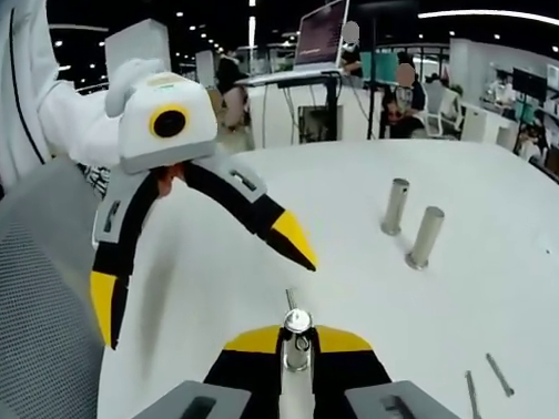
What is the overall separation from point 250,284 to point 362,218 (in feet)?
0.53

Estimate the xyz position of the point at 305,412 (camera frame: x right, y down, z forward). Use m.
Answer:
(0.016, 0.133, 0.110)

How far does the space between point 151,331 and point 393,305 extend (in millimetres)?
216

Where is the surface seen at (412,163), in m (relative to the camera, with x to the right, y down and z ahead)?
(0.275, -0.100, 0.430)

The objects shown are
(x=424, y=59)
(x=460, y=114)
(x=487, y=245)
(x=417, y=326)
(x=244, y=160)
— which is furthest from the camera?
(x=424, y=59)

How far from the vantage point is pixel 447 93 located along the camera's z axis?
6.935 ft

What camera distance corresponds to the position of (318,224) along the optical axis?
28.1cm

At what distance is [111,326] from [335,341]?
12.8cm

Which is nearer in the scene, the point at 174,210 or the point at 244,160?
the point at 174,210

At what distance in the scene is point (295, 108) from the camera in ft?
6.00

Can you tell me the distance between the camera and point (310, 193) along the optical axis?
0.34m

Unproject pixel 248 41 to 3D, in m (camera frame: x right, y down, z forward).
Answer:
(-0.685, -3.676, 4.140)

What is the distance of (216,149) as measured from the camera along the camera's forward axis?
19.0 cm

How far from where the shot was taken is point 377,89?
5.108ft

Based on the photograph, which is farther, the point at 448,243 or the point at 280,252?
the point at 448,243

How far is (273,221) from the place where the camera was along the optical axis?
6.80 inches

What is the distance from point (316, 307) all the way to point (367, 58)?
1867 millimetres

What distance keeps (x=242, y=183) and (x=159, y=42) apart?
5.01 metres

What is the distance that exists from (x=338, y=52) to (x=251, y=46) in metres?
4.91

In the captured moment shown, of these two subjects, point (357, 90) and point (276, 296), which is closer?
point (276, 296)

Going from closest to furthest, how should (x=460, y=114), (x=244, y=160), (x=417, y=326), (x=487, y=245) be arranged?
(x=417, y=326) → (x=487, y=245) → (x=244, y=160) → (x=460, y=114)

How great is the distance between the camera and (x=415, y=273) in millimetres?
202

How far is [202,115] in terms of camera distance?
14.3cm
